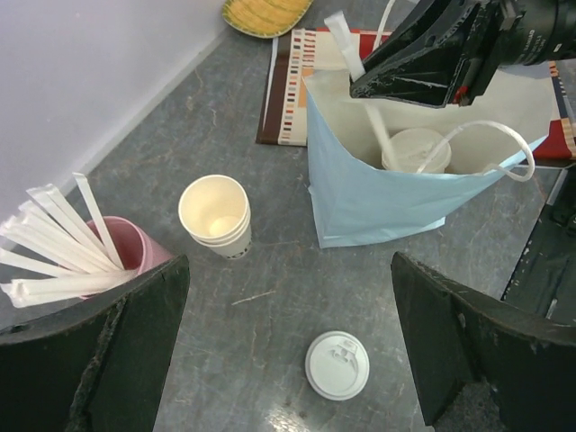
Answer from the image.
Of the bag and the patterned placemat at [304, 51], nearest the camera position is the bag.
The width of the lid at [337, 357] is 9 cm.
